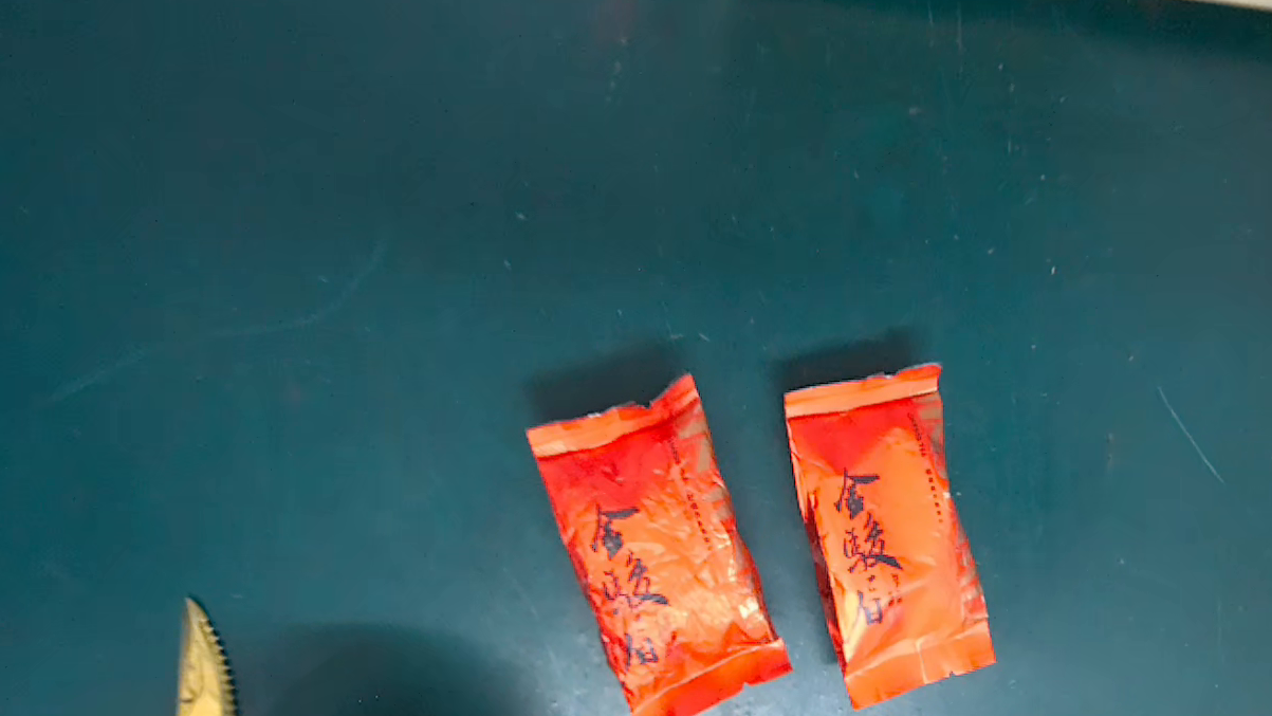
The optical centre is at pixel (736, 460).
<question>pos of the red sachet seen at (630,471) relative to cam, x right, y down, z forward, in cm</question>
<answer>(-3.0, 0.7, 21.6)</answer>
